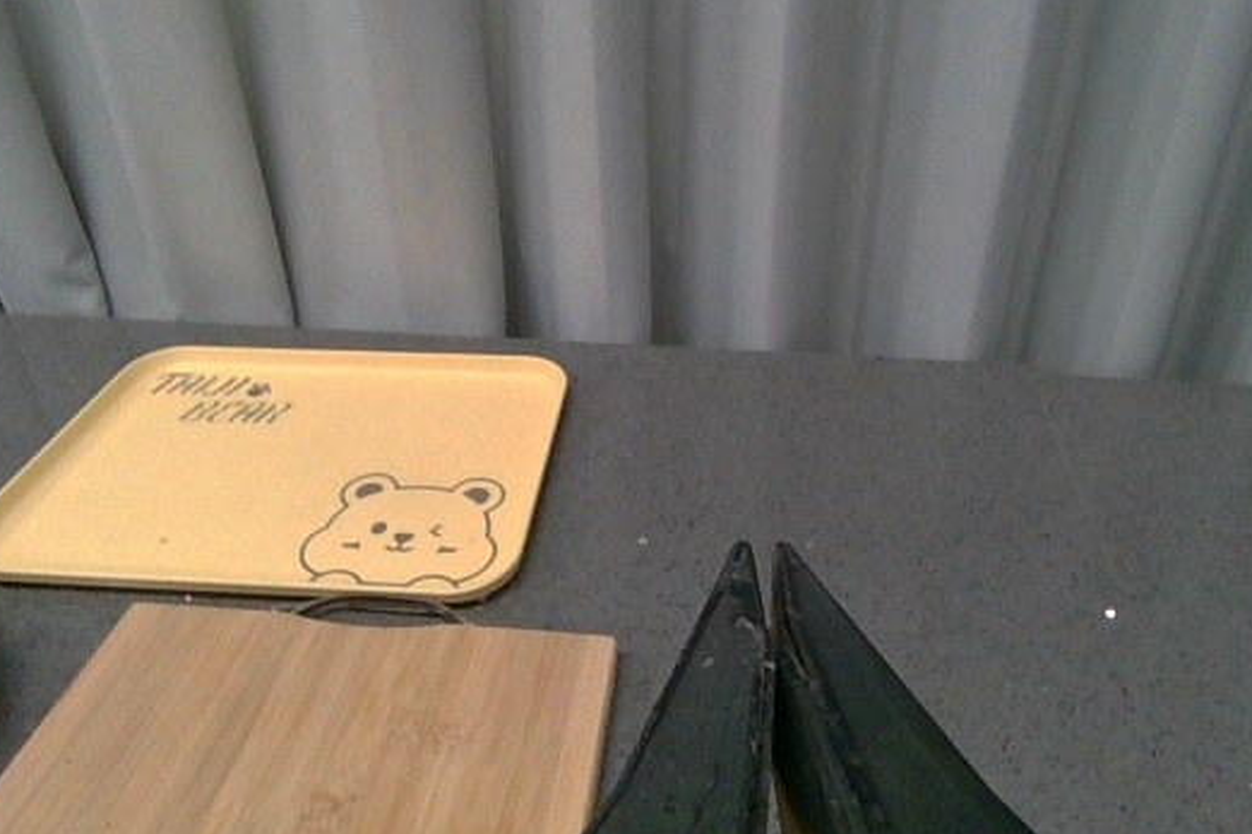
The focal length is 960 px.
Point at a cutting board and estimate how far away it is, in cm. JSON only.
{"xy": [241, 763], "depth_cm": 39.2}
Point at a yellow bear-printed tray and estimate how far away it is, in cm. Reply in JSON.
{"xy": [258, 472], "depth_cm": 58.1}
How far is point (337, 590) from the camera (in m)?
0.480
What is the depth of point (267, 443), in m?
0.608
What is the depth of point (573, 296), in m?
0.714
